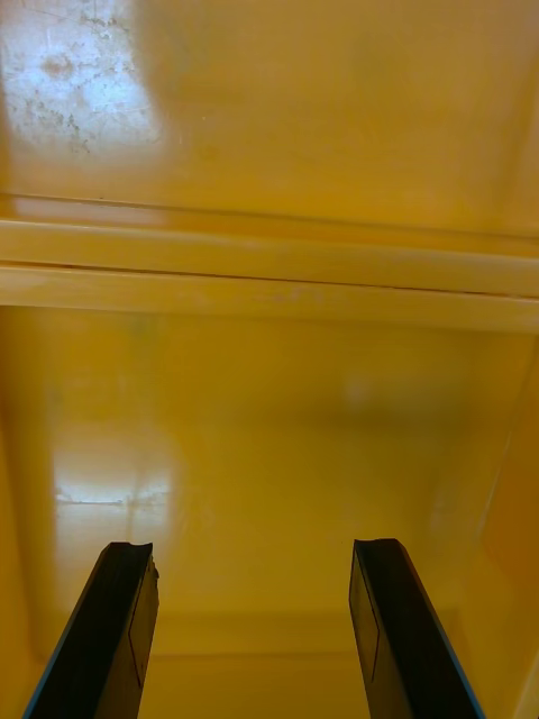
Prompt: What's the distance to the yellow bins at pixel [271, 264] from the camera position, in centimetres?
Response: ~16.3 cm

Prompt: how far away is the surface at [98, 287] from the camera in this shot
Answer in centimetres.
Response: ~16.1 cm

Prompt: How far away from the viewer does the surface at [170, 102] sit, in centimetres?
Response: ~19.8 cm

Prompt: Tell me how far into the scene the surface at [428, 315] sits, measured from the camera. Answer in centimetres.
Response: ~17.4 cm

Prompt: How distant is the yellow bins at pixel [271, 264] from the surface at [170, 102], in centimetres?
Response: ~9.9 cm

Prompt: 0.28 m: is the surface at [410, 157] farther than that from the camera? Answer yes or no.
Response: No

